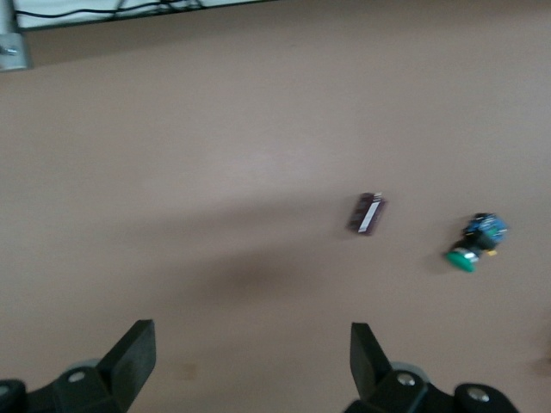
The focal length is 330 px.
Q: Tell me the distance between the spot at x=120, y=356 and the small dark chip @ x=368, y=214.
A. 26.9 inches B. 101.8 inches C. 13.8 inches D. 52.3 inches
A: C. 13.8 inches
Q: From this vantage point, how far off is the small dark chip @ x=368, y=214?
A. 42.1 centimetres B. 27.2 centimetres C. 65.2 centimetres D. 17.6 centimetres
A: A. 42.1 centimetres
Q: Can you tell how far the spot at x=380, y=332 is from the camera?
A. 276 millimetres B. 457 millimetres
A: B. 457 millimetres
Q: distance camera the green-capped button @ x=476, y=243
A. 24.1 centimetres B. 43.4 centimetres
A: B. 43.4 centimetres
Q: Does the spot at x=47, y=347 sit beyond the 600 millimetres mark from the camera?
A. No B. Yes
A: A. No
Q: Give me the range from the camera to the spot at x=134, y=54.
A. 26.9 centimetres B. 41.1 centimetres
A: B. 41.1 centimetres
